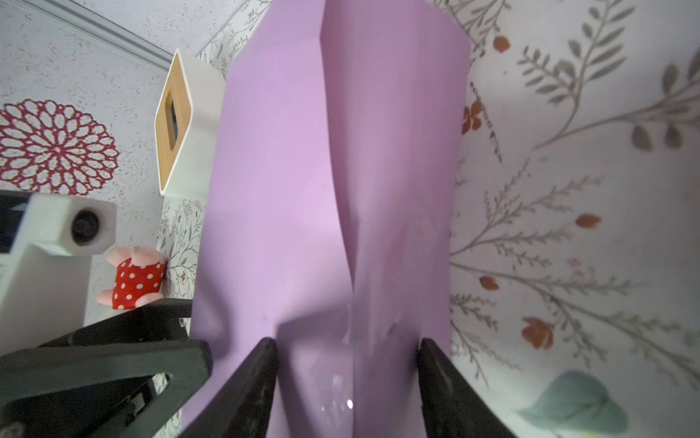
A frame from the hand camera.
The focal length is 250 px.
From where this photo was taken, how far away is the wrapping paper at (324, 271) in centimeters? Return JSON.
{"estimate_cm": 7.9}
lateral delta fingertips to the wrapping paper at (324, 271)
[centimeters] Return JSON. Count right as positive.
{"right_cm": -0.8}
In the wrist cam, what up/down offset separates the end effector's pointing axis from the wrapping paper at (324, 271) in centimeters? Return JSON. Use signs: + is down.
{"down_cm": -3.7}
